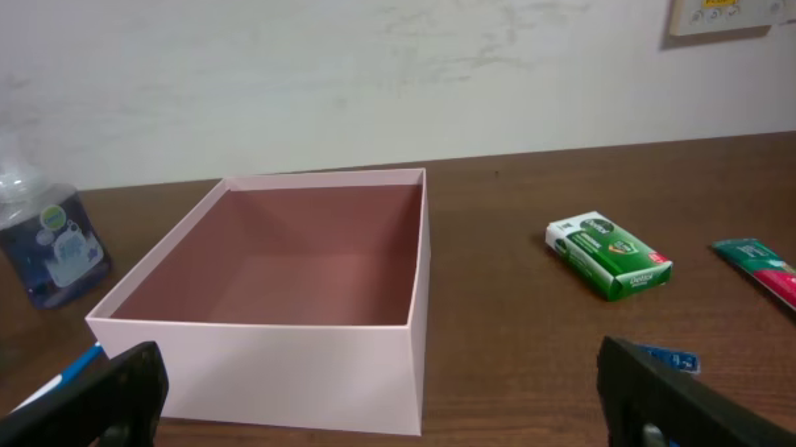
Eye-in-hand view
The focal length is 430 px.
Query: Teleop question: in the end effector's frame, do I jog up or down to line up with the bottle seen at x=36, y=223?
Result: It's down.
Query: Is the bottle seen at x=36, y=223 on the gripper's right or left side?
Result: I'd say left.
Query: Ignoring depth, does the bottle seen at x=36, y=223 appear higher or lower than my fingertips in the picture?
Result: In the picture, the bottle seen at x=36, y=223 appears higher than the fingertips.
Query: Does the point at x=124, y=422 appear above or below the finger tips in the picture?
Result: The point at x=124, y=422 appears below the finger tips in the picture.
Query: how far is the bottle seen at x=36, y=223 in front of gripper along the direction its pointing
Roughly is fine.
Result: Something like 0.28 m.
